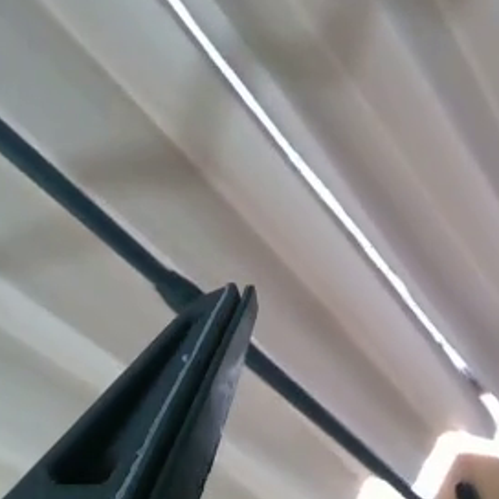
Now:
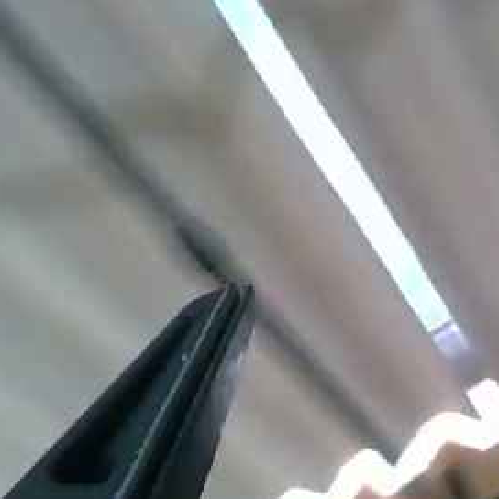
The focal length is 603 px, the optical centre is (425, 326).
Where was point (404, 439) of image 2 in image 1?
[418, 455]
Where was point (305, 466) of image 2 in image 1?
[321, 493]
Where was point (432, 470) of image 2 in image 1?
[447, 484]
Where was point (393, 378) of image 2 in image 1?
[396, 398]
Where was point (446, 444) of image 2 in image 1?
[460, 456]
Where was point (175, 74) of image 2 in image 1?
[147, 127]
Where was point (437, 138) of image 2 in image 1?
[413, 161]
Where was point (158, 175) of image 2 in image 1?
[141, 225]
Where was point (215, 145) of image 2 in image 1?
[194, 191]
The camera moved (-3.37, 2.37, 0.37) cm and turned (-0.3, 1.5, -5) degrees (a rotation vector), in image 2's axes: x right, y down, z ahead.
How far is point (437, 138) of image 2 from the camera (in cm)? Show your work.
Same point in image 1: (413, 161)
Lens distortion: small
Without the rotation = (413, 161) rotated by (0.3, -1.5, 5) degrees = (412, 156)
Parallax in x = 412 − 437 = -25 px
Pixels from centre = 412 − 425 = -13 px
Depth = (focal length × move right − pixels from centre × move ahead) ÷ parallax = (603 × (-3.37) − (-13) × 0.37) ÷ (-25) = (-2032.11 − (-4.81)) ÷ (-25) = -2027.3 ÷ (-25) = 81.1 cm
